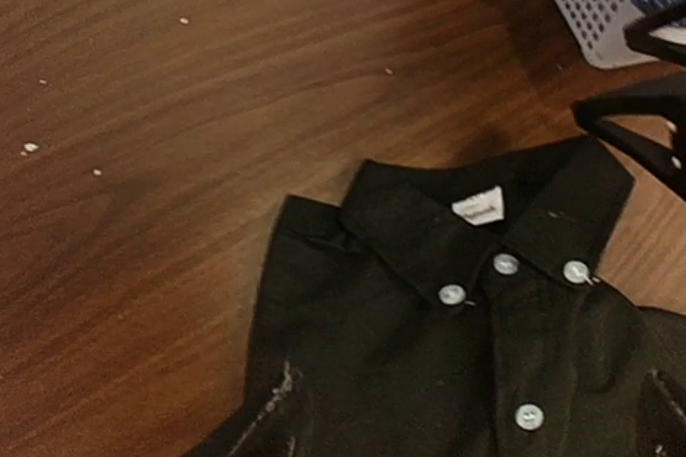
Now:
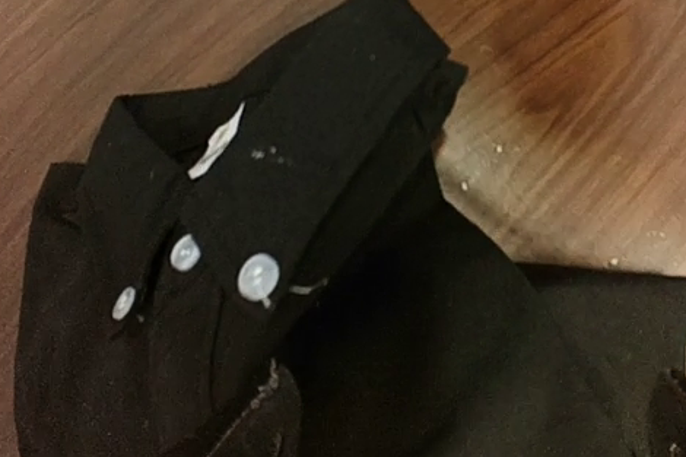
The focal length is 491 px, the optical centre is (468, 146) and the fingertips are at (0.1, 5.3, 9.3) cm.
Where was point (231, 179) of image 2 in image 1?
[537, 226]
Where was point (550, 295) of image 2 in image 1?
[645, 315]
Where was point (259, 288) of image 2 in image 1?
[579, 277]
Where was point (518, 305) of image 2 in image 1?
[634, 318]
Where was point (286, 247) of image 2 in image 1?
[589, 259]
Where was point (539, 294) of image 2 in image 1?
[641, 313]
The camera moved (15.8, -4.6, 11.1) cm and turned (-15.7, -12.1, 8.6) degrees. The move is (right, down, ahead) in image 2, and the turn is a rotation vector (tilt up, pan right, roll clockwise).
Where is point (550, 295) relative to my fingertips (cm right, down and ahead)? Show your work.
In image 1: (645, 315)
Lens distortion: too large to triangulate
Depth by eye ≈ 17.2 cm
Right of the camera ≈ 3.0 cm
Down from the camera ≈ 5.4 cm
From the fingertips = (right, down, depth) - fingertips = (3.0, 5.4, 17.2) - (0.1, 5.3, 9.3) = (2.9, 0.1, 7.9) cm
Between the fingers? no
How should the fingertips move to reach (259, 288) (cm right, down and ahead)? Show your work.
In image 1: (579, 277)
Lens distortion: large, but it has little effect on this depth
Corrected for the turn = (579, 277) rotated by (15.7, 12.1, -8.6) degrees = (700, 117)
Disparity in x = 700 - 259 = 441 px
Pixels from centre = 700 - 468 = 232 px
Depth = (focal length · move right - pixels from centre · move ahead) / disparity = (491 · 15.8 - 232 · 11.1) / 441 = (7757.8 - 2575.2) / 441 = 5182.6 / 441 = 11.8 cm
Right of the camera ≈ -5.5 cm
Down from the camera ≈ 3.7 cm
From the fingertips = (right, down, depth) - fingertips = (-5.5, 3.7, 11.8) - (0.1, 5.3, 9.3) = (-5.6, -1.6, 2.5) cm
Between the fingers? no
